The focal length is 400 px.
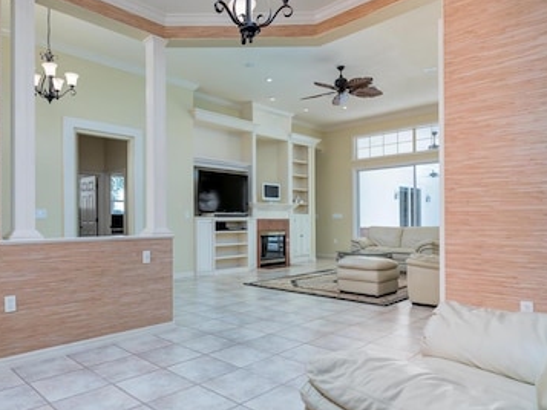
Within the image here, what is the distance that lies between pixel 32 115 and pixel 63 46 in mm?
2639

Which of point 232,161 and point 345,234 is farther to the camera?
point 345,234

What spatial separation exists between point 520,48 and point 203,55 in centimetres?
385

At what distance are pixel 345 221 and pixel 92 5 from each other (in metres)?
8.03

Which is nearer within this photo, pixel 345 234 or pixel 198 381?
pixel 198 381

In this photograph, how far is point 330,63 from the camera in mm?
6085

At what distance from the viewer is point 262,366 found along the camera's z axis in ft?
9.16

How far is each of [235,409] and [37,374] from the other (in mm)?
1465

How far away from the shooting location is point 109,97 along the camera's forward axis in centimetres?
556

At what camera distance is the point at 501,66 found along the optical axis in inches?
123

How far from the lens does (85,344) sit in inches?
120

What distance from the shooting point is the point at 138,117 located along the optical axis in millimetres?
5896

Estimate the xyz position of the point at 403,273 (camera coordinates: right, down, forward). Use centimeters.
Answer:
(225, 122, 722)

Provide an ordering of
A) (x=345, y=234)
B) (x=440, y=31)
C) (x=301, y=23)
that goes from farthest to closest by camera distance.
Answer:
1. (x=345, y=234)
2. (x=301, y=23)
3. (x=440, y=31)

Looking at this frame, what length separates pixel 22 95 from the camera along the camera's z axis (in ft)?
9.44

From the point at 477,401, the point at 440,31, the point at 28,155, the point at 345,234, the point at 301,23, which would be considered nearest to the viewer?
the point at 477,401

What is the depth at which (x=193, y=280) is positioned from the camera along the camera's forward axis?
658cm

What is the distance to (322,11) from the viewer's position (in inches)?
157

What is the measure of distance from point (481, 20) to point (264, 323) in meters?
3.14

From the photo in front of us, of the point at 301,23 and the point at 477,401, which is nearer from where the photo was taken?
the point at 477,401

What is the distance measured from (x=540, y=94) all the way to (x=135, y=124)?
192 inches

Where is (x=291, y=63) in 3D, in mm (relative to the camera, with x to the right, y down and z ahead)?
(231, -2076, 6001)

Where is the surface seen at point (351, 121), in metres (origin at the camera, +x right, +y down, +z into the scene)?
(1.86, -2.04, 10.14)
